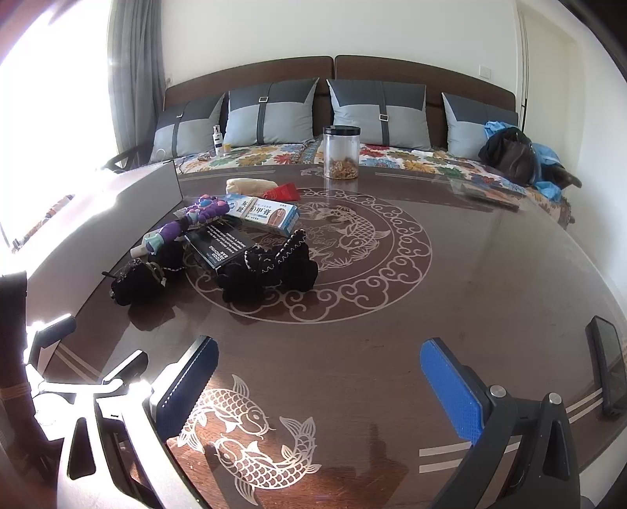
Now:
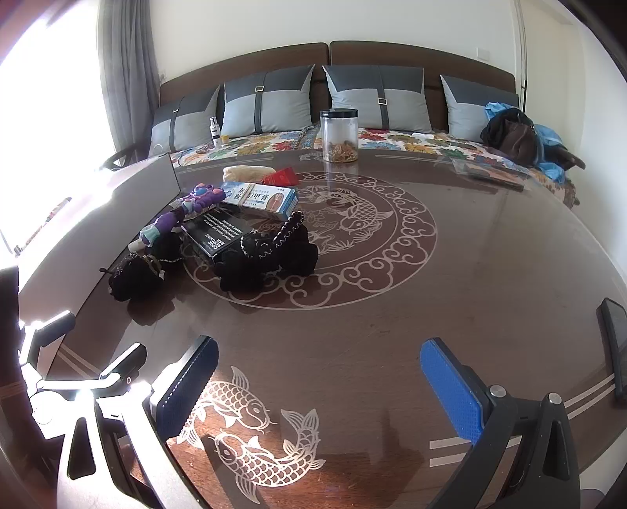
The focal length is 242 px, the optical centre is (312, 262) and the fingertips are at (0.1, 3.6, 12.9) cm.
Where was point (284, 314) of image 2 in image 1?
[283, 327]
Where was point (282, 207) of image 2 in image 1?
[284, 223]
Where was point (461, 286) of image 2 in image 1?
[453, 305]
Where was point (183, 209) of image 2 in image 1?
[187, 219]
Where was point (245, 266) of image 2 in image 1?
[247, 279]
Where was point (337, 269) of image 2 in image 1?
[336, 286]
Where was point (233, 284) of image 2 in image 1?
[234, 295]
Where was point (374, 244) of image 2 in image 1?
[371, 262]
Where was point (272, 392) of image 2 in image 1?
[270, 399]
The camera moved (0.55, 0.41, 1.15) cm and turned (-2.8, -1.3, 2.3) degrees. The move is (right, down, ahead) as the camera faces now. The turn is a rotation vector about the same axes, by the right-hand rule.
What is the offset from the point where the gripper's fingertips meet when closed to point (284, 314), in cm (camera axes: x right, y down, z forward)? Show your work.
Same point in image 1: (283, 327)
Lens distortion: small
With the camera's turn undone = (283, 327) rotated by (2.8, 1.3, -2.3) degrees = (291, 315)
Parallax in x = 291 − 284 = 7 px, too small to triangulate
Depth by eye ≈ 21.1 cm
Right of the camera = (x − centre x) × depth / focal length = (284 − 312) × 21.1 / 242 = -2.4 cm
Down from the camera = (y − centre y) × depth / focal length = (314 − 262) × 21.1 / 242 = 4.5 cm
From the fingertips = (right, down, depth) − fingertips = (-2.4, 4.5, 21.1) − (0.1, 3.6, 12.9) = (-2.5, 0.9, 8.2) cm
Between the fingers? no
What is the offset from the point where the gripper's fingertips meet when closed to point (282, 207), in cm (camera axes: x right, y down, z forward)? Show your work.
Same point in image 1: (284, 223)
Lens distortion: small
With the camera's turn undone = (284, 223) rotated by (2.8, 1.3, -2.3) degrees = (288, 212)
Parallax in x = 288 − 282 = 6 px, too small to triangulate
Depth by eye ≈ 30.8 cm
Right of the camera ≈ -4.0 cm
Down from the camera ≈ -7.2 cm
From the fingertips = (right, down, depth) − fingertips = (-4.0, -7.2, 30.8) − (0.1, 3.6, 12.9) = (-4.1, -10.8, 17.9) cm
Between the fingers? no
